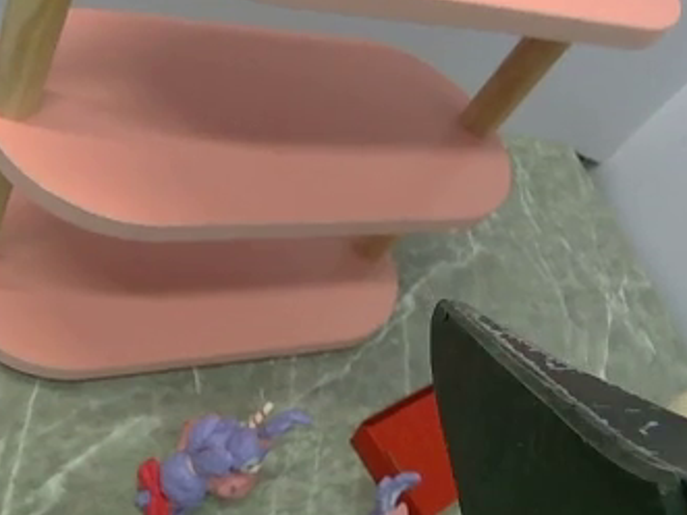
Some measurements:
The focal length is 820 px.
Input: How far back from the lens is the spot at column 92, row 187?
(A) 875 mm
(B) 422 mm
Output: (B)
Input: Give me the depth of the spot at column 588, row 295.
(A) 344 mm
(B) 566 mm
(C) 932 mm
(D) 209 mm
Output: (C)
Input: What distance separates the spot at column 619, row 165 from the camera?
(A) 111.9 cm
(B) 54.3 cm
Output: (A)
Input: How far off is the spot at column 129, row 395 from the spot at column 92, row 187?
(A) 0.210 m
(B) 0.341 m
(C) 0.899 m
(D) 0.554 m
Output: (A)
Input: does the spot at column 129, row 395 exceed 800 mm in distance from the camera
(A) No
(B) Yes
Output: (A)
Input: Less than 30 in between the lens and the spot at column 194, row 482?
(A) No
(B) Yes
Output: (B)
